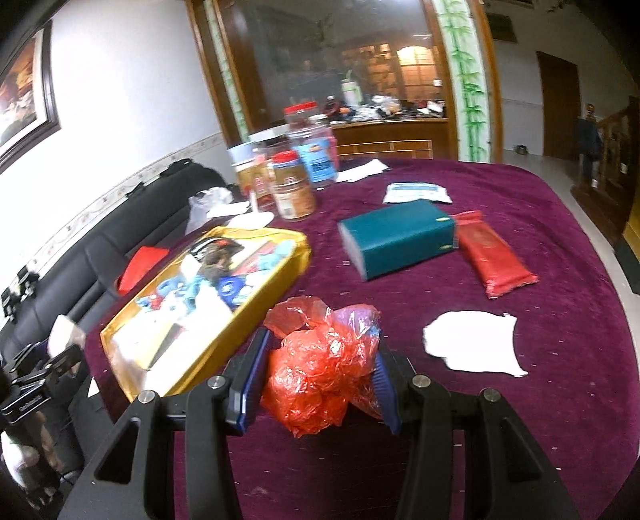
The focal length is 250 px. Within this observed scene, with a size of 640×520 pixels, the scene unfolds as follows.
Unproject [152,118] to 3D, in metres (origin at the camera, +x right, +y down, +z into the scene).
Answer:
(-1.101, -1.002, 1.114)

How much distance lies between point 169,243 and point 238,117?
106.5 centimetres

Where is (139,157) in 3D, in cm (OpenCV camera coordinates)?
(-115.2, -72.4, 114.5)

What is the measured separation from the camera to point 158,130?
3.919 ft

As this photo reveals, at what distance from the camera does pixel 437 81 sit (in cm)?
89.5

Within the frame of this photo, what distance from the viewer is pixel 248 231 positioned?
1.385ft

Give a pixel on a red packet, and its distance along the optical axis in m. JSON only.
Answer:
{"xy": [492, 256], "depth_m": 0.258}

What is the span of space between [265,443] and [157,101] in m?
1.883

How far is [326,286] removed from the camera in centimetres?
31.9

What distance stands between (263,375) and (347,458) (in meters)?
0.132

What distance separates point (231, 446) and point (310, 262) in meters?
0.268

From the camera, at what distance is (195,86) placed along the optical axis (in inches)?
50.02

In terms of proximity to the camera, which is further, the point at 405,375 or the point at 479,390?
the point at 479,390

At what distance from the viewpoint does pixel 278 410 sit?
8.7 cm

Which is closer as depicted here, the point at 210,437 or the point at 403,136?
the point at 210,437

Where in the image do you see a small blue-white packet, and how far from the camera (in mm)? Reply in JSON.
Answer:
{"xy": [416, 192], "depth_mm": 455}

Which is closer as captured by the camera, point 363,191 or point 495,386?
point 495,386

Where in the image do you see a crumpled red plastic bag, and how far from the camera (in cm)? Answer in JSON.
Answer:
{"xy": [320, 360], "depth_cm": 9.1}

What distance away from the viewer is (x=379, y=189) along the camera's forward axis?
532mm

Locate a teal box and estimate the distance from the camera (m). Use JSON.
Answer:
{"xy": [396, 236], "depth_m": 0.284}

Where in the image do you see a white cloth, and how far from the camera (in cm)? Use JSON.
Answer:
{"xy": [472, 344], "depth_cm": 17.9}

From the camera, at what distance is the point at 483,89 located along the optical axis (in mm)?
790

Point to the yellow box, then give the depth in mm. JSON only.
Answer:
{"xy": [276, 280], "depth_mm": 300}
